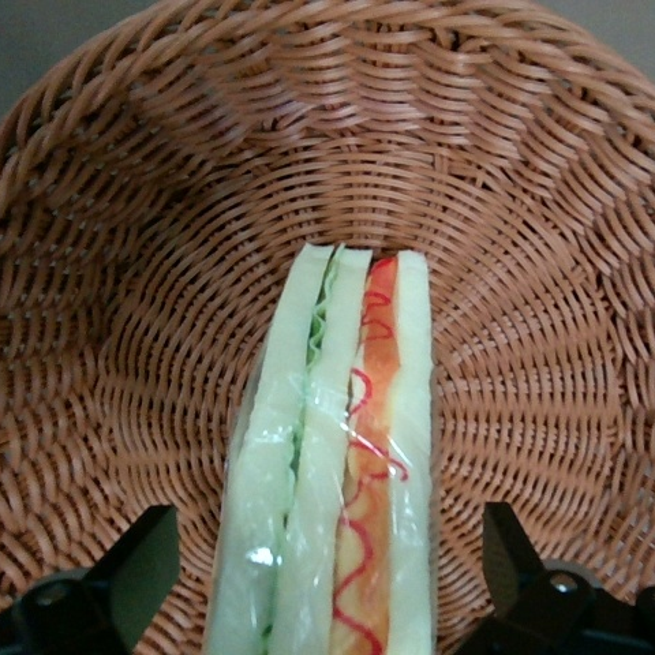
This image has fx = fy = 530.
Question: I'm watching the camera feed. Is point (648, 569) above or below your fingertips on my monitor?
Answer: Below

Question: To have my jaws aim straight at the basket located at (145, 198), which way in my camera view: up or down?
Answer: Up

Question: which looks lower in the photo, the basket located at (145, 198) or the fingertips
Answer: The fingertips

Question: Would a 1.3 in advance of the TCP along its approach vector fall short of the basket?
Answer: Yes

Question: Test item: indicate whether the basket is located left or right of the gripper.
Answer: Left

